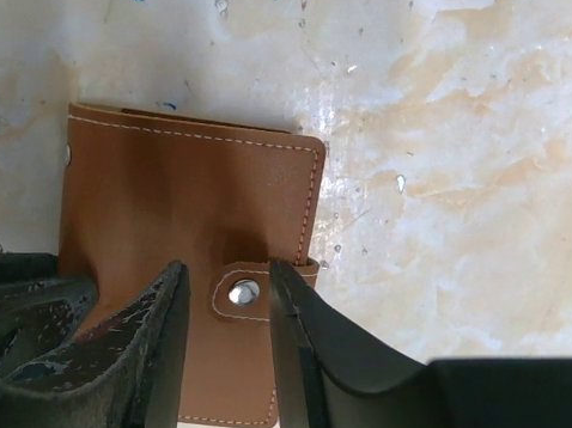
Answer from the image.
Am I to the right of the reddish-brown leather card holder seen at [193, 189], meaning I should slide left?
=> yep
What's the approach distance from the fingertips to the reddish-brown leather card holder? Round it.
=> 3 centimetres
